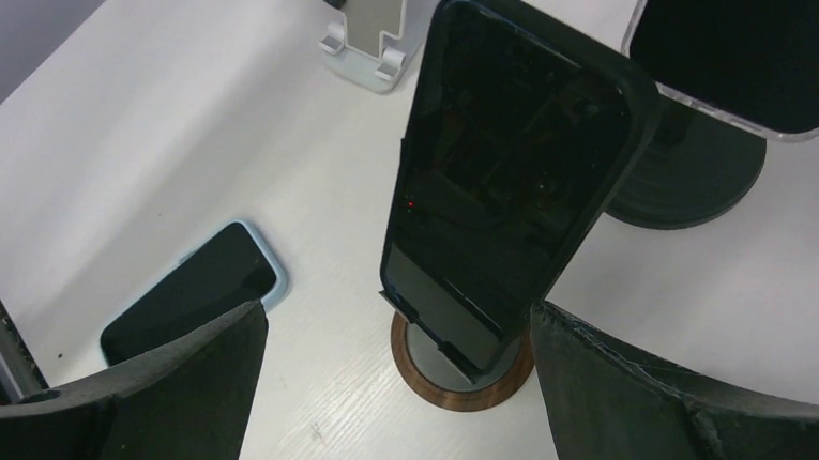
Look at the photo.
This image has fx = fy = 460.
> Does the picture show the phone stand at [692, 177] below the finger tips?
no
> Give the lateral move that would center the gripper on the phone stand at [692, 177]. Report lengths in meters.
right 0.176
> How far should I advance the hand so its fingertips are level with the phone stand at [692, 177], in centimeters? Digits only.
13.1
